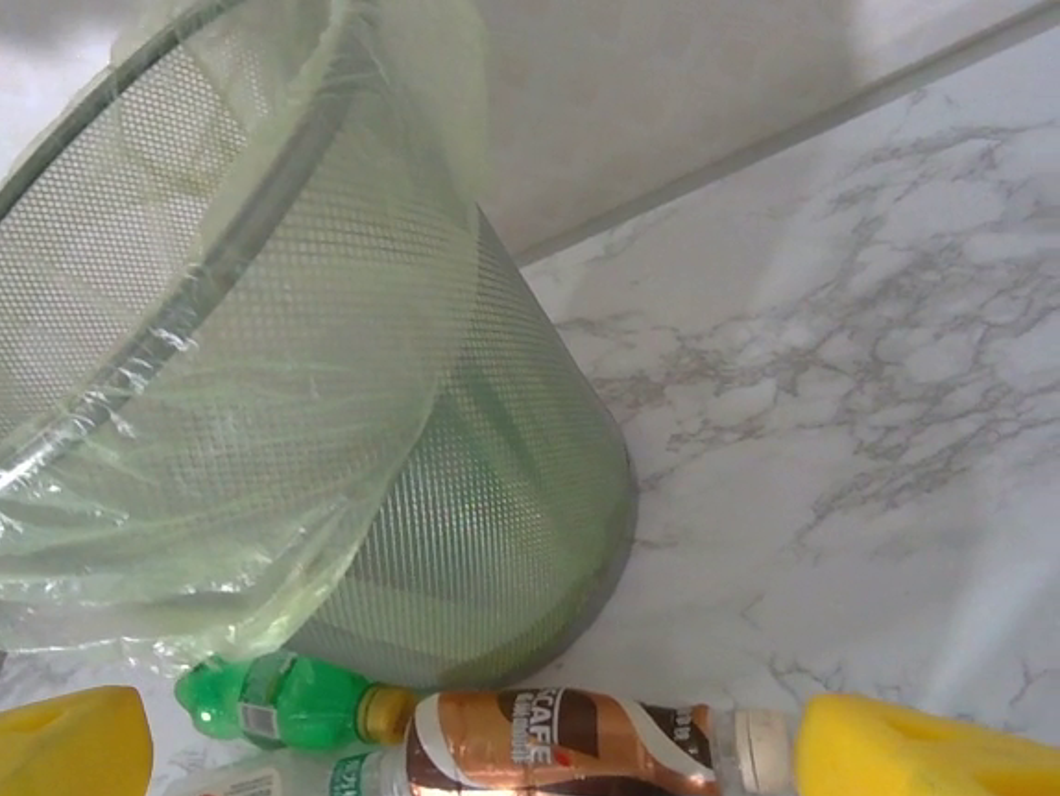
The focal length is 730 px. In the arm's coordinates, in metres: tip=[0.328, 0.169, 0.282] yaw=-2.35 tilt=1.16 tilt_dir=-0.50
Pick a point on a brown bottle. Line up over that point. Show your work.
Brown bottle: pixel (553, 739)
Where the gripper would land: below the picture
Offset right in the picture ≈ -0.092 m
Offset up in the picture ≈ 0.062 m
Picture right, in the arm's axes = (cos(yaw), sin(yaw)) = (cos(-2.35), sin(-2.35)) = (-0.703, -0.711)
Picture up, in the arm's axes = (-sin(yaw), cos(yaw)) = (0.711, -0.703)
Move = offset right × picture right + offset up × picture up = -0.092 × (-0.703, -0.711) + 0.062 × (0.711, -0.703) = (0.109, 0.022) m
Goal = tip + move = (0.328, 0.169) + (0.109, 0.022) = (0.437, 0.191) m
Length of the move = √(0.109² + 0.022²) = 0.111 m
Already lined up (within 0.02 m)? 0.111 ≥ 0.02, so no
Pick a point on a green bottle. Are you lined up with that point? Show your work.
Green bottle: pixel (276, 702)
Where the gripper would land: below the picture
Offset right in the picture ≈ -0.257 m
Offset up in the picture ≈ 0.103 m
Picture right, in the arm's axes = (cos(yaw), sin(yaw)) = (cos(-2.35), sin(-2.35)) = (-0.703, -0.711)
Picture up, in the arm's axes = (-sin(yaw), cos(yaw)) = (0.711, -0.703)
Move = offset right × picture right + offset up × picture up = -0.257 × (-0.703, -0.711) + 0.103 × (0.711, -0.703) = (0.254, 0.110) m
Goal = tip + move = (0.328, 0.169) + (0.254, 0.110) = (0.582, 0.279) m
Length of the move = √(0.254² + 0.110²) = 0.277 m
Lined up (within 0.02 m)? 0.277 ≥ 0.02, so no
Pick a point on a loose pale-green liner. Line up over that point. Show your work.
Loose pale-green liner: pixel (248, 444)
Where the gripper would land: below the picture
Offset right in the picture ≈ -0.088 m
Offset up in the picture ≈ 0.097 m
Picture right, in the arm's axes = (cos(yaw), sin(yaw)) = (cos(-2.35), sin(-2.35)) = (-0.703, -0.711)
Picture up, in the arm's axes = (-sin(yaw), cos(yaw)) = (0.711, -0.703)
Move = offset right × picture right + offset up × picture up = -0.088 × (-0.703, -0.711) + 0.097 × (0.711, -0.703) = (0.131, -0.006) m
Goal = tip + move = (0.328, 0.169) + (0.131, -0.006) = (0.459, 0.163) m
Length of the move = √(0.131² + (-0.006)²) = 0.131 m
Already lined up (within 0.02 m)? 0.131 ≥ 0.02, so no
